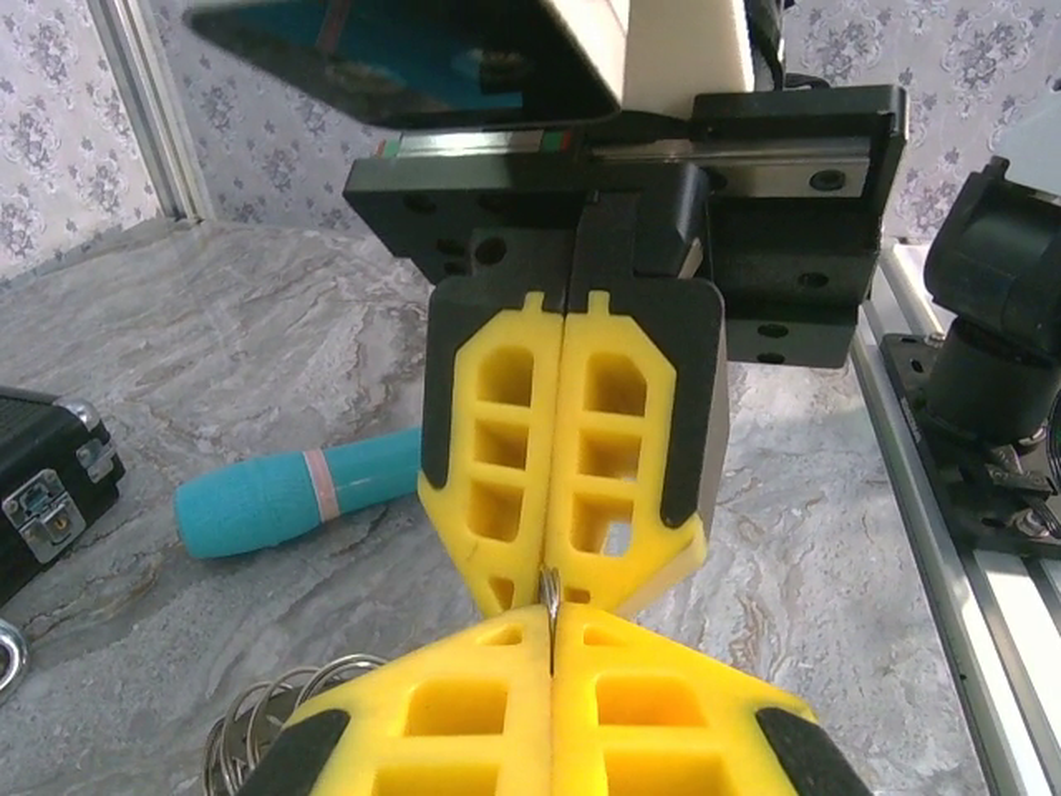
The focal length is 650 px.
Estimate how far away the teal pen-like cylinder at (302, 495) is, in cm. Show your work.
Real span ≈ 3.8 cm
Endpoints: (292, 454), (311, 529)
Apparent span = √((311 − 292)² + (529 − 454)²) = 77 px
Depth = focal length × real span ÷ apparent span = 650 × 3.8 ÷ 77 = 32.1 cm
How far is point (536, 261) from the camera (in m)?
0.117
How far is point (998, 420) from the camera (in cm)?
35.8
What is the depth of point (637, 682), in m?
0.071
